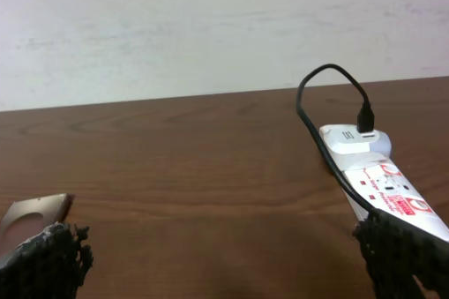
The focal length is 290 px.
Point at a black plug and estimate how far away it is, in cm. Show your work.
Location: (366, 117)
Edges: (365, 102), (365, 132)
Size in the image = 132 − 102 = 30 px
Physical size ≈ 3.5 cm
Depth = focal length × physical size ÷ size in the image = 290 × 3.5 ÷ 30 = 33.8 cm
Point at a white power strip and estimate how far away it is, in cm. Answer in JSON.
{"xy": [360, 150], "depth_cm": 31.0}
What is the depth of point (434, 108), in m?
0.464
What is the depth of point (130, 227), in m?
0.319
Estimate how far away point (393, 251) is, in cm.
7.6
